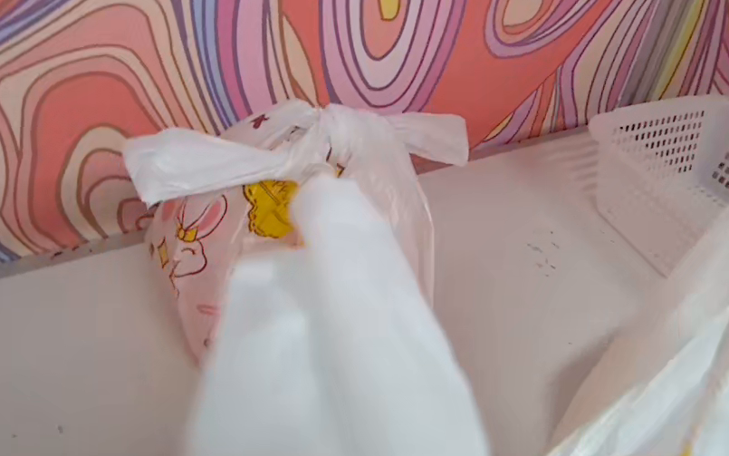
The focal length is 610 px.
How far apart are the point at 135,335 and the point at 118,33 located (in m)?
0.243

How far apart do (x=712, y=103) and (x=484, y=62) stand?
11.99 inches

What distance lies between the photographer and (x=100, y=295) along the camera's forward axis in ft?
1.823

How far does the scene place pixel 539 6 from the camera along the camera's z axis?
2.422 feet

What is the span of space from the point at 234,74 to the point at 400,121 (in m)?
0.202

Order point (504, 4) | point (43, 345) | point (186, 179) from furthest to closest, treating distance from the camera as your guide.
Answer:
point (504, 4), point (43, 345), point (186, 179)

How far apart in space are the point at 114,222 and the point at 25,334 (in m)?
0.143

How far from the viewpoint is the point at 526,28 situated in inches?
29.42

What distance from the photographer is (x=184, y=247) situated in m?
0.467

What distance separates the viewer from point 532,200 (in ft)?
2.393

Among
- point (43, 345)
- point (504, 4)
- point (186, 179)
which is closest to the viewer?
point (186, 179)

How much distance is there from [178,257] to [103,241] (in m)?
0.198

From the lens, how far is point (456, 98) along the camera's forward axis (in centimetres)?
76.2

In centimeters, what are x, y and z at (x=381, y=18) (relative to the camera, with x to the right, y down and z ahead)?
(2.0, -21.4, 64.3)

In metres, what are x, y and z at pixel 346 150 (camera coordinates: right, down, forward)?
(-0.012, -0.054, 0.435)

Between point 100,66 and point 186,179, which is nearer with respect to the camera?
point 186,179

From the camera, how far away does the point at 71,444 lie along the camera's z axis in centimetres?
45.6

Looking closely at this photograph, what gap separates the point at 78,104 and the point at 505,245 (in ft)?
1.453

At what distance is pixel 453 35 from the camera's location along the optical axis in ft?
2.302

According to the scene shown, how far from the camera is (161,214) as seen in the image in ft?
1.679

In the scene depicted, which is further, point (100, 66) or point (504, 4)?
point (504, 4)

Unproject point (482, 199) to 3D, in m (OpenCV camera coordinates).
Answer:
(0.143, -0.034, 0.723)
